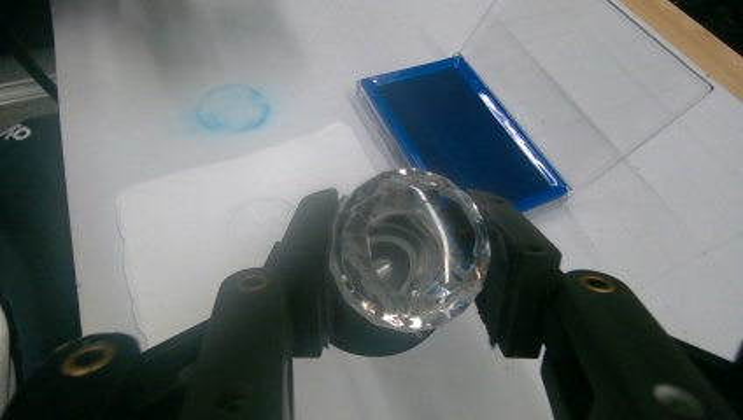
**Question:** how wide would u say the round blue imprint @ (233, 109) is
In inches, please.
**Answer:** about 1.9 inches

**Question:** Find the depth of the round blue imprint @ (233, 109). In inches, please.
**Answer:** about 10.3 inches

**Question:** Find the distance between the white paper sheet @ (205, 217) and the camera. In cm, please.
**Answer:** about 21.9 centimetres

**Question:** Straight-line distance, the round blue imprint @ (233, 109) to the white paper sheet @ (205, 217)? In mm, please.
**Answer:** about 86 millimetres

